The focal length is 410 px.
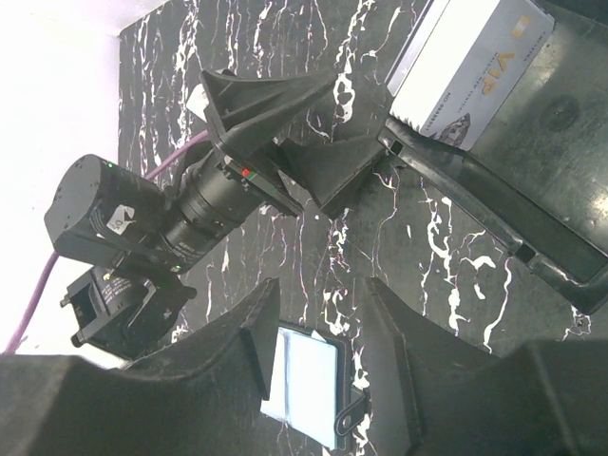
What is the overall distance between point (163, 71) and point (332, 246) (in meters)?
0.428

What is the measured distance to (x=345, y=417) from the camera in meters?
0.330

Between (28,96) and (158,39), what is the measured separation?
0.885 feet

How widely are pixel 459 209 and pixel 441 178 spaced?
0.088 metres

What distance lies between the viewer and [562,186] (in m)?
0.231

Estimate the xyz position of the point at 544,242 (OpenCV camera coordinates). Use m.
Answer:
(0.112, 0.007, 0.185)

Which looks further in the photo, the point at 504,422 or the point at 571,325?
the point at 571,325

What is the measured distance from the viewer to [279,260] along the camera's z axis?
0.433 m

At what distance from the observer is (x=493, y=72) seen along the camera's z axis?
0.234 meters

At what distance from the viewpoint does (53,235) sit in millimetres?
281

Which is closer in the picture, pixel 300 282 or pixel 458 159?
pixel 458 159

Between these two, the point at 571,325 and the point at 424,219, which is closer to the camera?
the point at 571,325

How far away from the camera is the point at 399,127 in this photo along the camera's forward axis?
243 mm

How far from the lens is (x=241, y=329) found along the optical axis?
0.094 metres

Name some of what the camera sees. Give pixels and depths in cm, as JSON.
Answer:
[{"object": "black case", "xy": [587, 161], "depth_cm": 22.2}, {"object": "white VIP card", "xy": [468, 57], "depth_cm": 22.1}]

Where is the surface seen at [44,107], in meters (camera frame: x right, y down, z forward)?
(-0.455, -0.211, 0.744)

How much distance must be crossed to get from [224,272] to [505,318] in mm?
342

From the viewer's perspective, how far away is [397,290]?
0.323m
